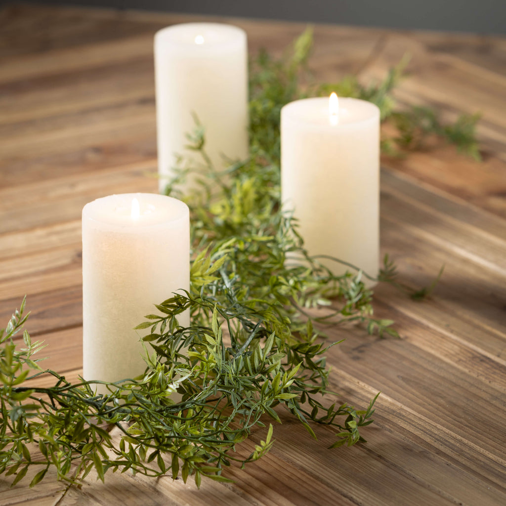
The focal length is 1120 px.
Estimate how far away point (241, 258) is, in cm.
94.1
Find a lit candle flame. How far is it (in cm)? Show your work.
Location: (333, 108)
Edge pixels: (333, 92), (334, 124)
Size in pixels = sqrt((334 - 333)**2 + (124 - 92)**2) = 32 px
Physical size ~ 2.7 cm
Distance = focal length * physical size / size in pixels = 1120 * 2.7 / 32 = 94.5 cm
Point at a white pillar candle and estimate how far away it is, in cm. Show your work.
Location: (128, 276)
Edge pixels: (101, 392), (149, 194)
Size in pixels = sqrt((149 - 101)**2 + (392 - 194)**2) = 204 px
Physical size ~ 14.0 cm
Distance = focal length * physical size / size in pixels = 1120 * 14.0 / 204 = 76.9 cm
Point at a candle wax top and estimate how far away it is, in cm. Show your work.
Location: (138, 216)
Edge pixels: (82, 211), (189, 210)
Size in pixels = sqrt((189 - 82)**2 + (211 - 210)**2) = 107 px
Physical size ~ 7.4 cm
Distance = focal length * physical size / size in pixels = 1120 * 7.4 / 107 = 77.5 cm
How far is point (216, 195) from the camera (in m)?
1.11
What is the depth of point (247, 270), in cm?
90.7
